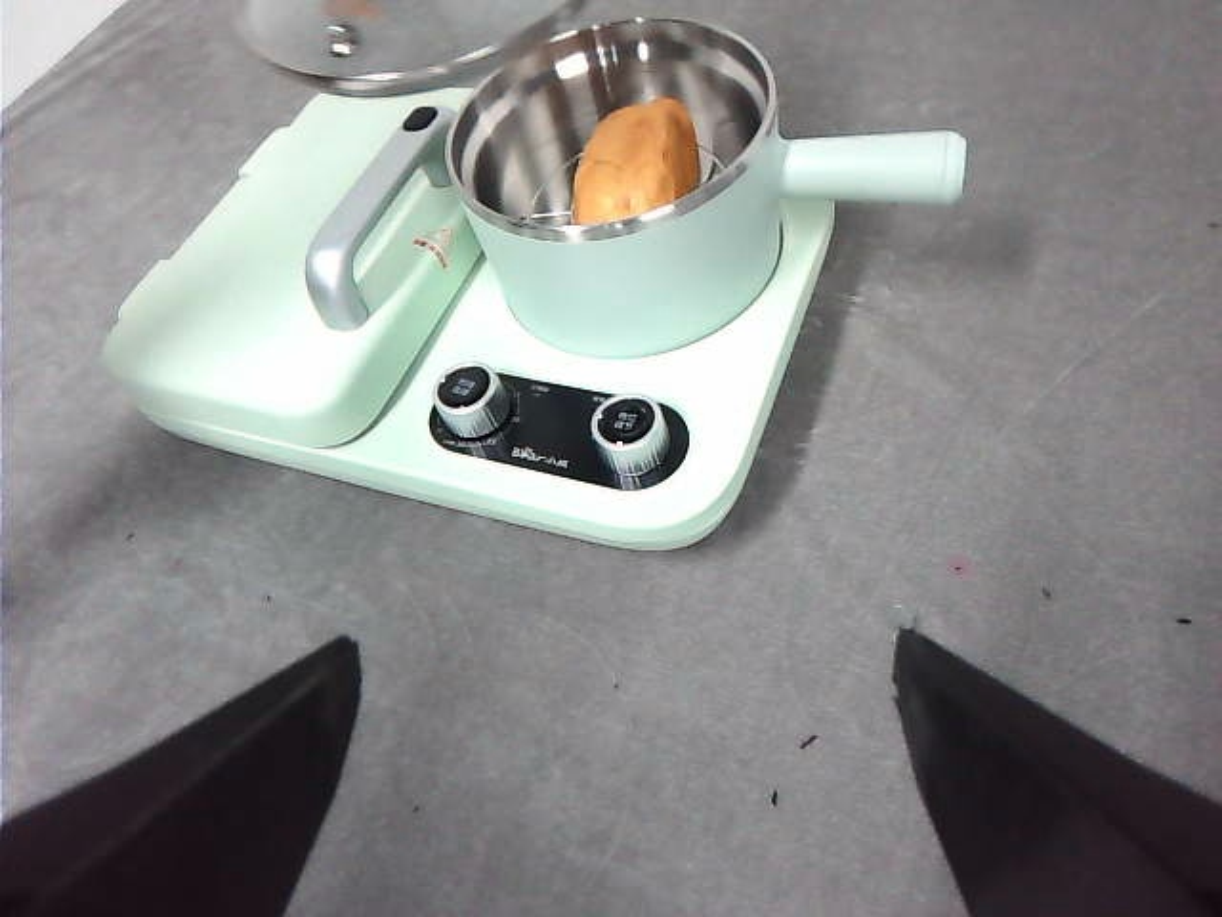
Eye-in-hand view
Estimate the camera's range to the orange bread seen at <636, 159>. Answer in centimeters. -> 38.6 cm.
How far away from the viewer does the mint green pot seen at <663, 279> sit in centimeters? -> Somewhere near 38.7 cm.
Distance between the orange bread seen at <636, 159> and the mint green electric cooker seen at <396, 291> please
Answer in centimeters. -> Estimated: 14.4 cm.
